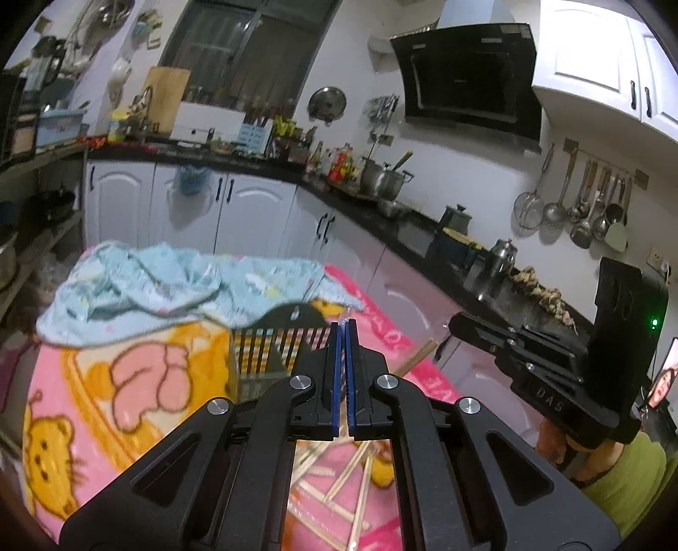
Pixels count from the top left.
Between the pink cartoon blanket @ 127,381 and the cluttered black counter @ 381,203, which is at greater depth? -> The cluttered black counter
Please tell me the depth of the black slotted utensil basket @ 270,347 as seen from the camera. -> 13.3 in
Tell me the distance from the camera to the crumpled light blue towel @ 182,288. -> 17.2 in
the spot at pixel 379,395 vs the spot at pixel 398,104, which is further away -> The spot at pixel 398,104
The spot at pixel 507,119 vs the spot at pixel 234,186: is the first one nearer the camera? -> Yes
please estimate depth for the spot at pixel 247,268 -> 26.2 in
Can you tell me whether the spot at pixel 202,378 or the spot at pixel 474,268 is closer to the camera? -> The spot at pixel 202,378
